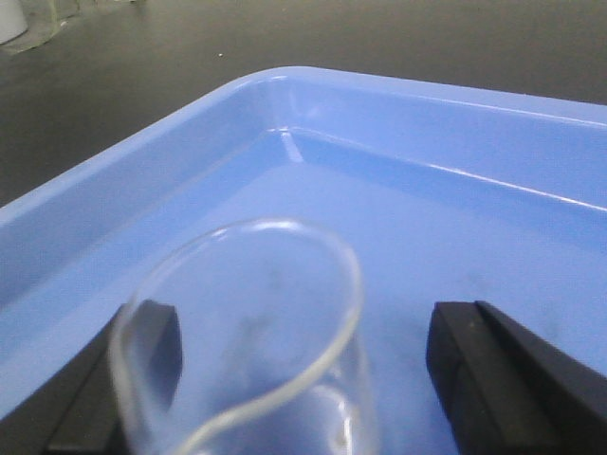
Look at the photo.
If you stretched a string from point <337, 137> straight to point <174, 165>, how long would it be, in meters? approximately 0.082 m
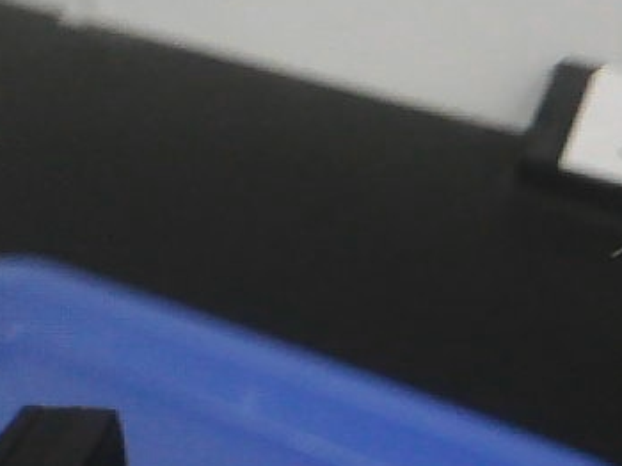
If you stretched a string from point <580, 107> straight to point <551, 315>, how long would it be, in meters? approximately 0.182 m
